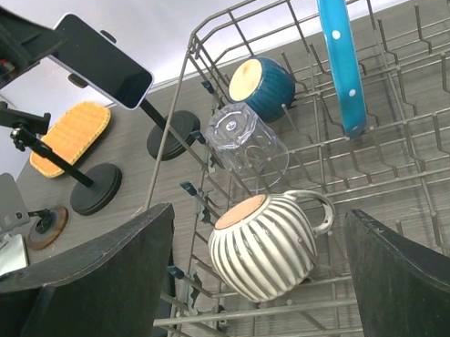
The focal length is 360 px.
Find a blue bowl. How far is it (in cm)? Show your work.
Location: (260, 87)
Edge pixels: (236, 69), (289, 104)
Size in the image = sqrt((289 - 236)^2 + (104 - 69)^2) = 64 px
Real size: about 8.8 cm
Depth = focal length * real size / size in the image = 360 * 8.8 / 64 = 49.5 cm
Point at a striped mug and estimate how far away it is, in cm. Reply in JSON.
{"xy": [262, 244], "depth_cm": 29.9}
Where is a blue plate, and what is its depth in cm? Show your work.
Location: (340, 47)
Edge pixels: (328, 53), (355, 48)
Size in the image = sqrt((355 - 328)^2 + (53 - 48)^2) = 27 px
Real size: about 2.6 cm
Depth = focal length * real size / size in the image = 360 * 2.6 / 27 = 34.7 cm
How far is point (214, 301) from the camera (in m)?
0.442
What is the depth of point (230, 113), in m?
0.427
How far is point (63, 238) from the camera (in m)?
0.642
